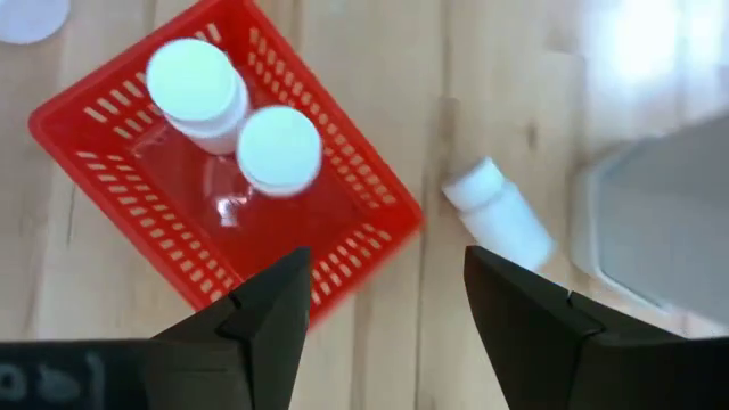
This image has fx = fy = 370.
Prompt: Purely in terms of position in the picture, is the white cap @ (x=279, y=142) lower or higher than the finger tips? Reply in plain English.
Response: The white cap @ (x=279, y=142) is higher in the picture.

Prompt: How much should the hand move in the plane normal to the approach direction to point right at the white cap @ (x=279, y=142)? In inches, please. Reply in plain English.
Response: Go 1.8 in to the left and 0.9 in up.

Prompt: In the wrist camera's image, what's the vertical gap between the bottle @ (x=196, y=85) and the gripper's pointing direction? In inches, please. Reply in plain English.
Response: It's 1.9 in up.

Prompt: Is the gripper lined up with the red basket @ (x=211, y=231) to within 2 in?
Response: No

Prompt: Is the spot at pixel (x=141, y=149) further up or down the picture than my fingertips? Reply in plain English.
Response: In the picture, the spot at pixel (x=141, y=149) appears further up.

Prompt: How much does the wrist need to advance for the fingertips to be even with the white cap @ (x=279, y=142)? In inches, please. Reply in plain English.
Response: 2.6 in ahead.

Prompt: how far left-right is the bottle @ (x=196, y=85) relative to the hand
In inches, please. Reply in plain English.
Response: 3.2 in to the left.

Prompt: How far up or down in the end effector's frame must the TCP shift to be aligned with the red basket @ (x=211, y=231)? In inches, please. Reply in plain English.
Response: Shift 1.5 in down.

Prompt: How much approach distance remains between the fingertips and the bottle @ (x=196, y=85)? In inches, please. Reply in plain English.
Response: That'd be 2.6 in.

